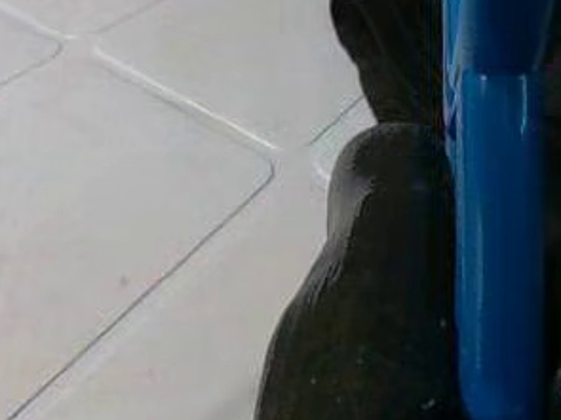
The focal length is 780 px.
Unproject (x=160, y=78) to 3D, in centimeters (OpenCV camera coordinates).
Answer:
(-4.1, -4.6, 27.4)

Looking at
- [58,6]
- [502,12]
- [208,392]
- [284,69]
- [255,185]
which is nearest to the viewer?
[502,12]

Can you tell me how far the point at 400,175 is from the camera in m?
0.076

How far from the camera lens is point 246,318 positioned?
186 mm

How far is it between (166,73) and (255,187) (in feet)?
0.251

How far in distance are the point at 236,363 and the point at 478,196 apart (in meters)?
0.126

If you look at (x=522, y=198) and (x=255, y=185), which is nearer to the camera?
(x=522, y=198)

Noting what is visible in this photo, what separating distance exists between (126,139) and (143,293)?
0.224 ft

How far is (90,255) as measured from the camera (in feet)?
0.682

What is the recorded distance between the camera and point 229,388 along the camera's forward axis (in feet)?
0.565

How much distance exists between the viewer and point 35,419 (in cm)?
17.1

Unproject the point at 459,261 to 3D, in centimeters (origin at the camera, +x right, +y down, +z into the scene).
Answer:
(1.4, 0.4, 6.0)

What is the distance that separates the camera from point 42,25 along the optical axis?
31.6 cm

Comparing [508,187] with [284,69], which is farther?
[284,69]

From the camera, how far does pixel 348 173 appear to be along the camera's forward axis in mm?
86

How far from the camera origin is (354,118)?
0.244 meters

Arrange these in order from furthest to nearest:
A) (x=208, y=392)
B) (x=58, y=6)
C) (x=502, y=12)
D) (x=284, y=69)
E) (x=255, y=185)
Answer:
(x=58, y=6) > (x=284, y=69) > (x=255, y=185) > (x=208, y=392) > (x=502, y=12)

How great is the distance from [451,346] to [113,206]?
0.172 meters

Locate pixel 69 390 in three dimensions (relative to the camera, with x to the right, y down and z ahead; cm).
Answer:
(-4.4, 3.8, 17.6)

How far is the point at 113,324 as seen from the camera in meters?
0.189

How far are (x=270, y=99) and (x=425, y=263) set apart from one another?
197 mm

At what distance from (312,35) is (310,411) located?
246mm
